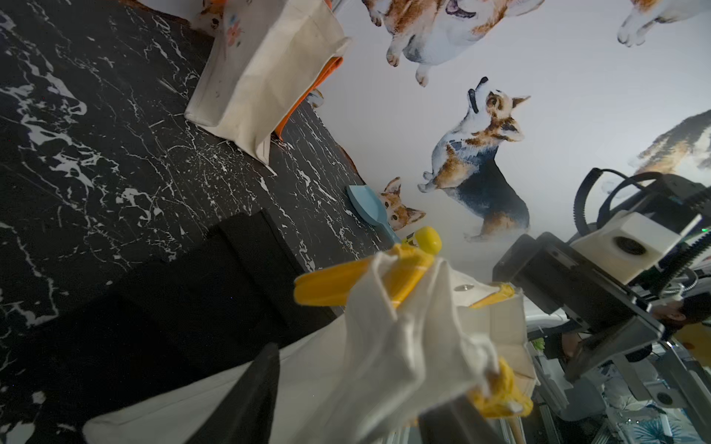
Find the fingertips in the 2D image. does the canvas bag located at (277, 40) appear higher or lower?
higher

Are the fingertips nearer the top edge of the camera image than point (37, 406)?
yes

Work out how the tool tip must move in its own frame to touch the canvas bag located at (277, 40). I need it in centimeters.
left by 10 cm; up by 14 cm; forward by 35 cm

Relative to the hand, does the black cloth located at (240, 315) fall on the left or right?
left

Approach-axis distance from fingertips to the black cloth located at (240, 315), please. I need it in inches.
6 in

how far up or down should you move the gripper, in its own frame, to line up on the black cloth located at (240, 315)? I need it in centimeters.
down by 13 cm

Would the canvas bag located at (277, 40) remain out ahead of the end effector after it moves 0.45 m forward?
no

